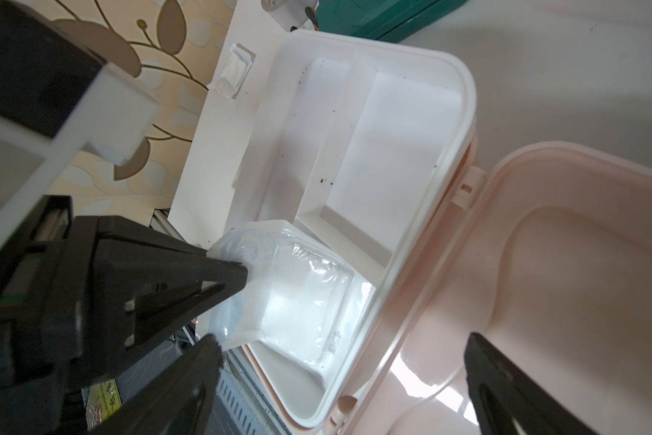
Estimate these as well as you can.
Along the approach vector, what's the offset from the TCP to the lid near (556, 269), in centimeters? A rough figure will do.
4
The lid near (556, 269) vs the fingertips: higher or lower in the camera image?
higher
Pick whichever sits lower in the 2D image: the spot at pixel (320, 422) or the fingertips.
the spot at pixel (320, 422)
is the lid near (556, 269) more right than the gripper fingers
yes
